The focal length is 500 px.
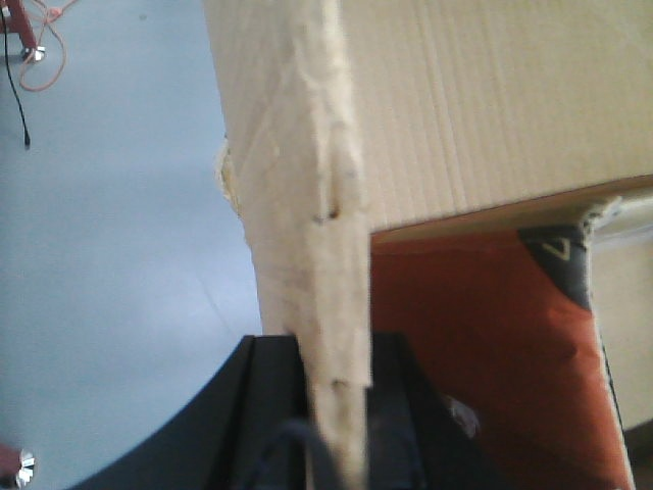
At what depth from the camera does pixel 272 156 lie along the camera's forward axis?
124 mm

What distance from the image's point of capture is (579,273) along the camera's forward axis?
15.0 cm

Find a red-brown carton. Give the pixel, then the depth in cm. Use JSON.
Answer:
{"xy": [469, 337], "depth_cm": 21.0}

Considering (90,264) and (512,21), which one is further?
(90,264)

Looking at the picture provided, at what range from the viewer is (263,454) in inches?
2.96

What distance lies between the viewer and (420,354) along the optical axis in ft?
0.82

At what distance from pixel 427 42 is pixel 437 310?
156 mm

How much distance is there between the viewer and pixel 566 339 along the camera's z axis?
0.510 feet

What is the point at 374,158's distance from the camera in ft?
0.92

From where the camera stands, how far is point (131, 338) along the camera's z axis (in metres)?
1.13

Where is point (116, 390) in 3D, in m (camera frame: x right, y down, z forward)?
(-0.439, 0.371, 1.127)

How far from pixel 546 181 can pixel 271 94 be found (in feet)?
0.76

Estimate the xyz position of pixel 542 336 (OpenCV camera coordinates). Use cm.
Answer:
(7.4, 3.6, 16.4)

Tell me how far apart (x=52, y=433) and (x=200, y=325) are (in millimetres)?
401

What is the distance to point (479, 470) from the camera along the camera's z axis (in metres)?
0.07

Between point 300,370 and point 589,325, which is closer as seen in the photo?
point 300,370

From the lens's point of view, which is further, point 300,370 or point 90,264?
point 90,264

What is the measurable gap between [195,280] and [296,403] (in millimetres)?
1052

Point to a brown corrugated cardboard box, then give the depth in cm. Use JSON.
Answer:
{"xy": [459, 101], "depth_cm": 29.0}
